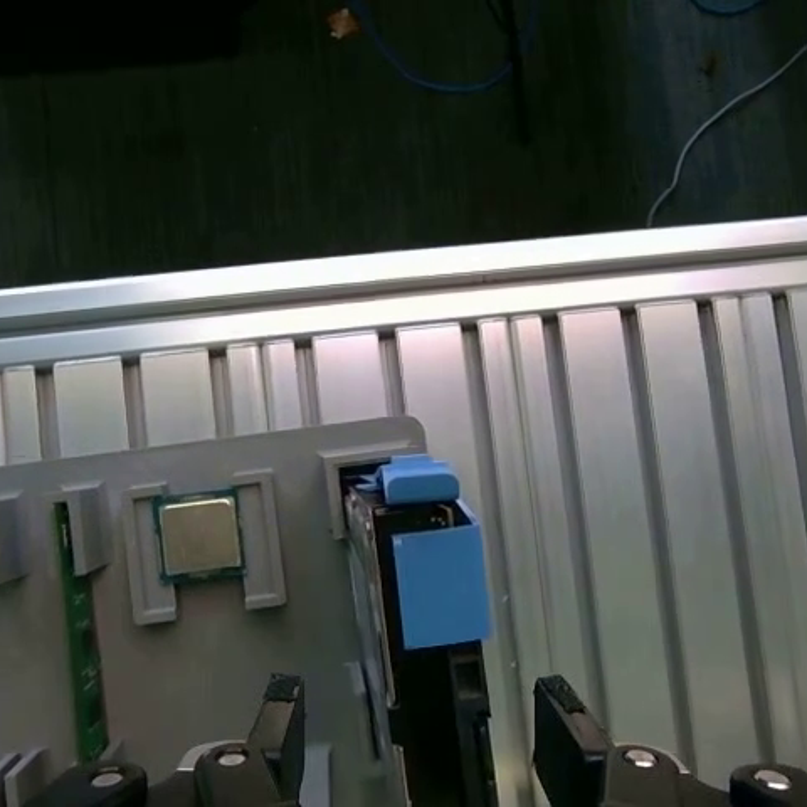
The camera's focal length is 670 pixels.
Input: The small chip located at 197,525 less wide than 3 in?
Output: Yes.
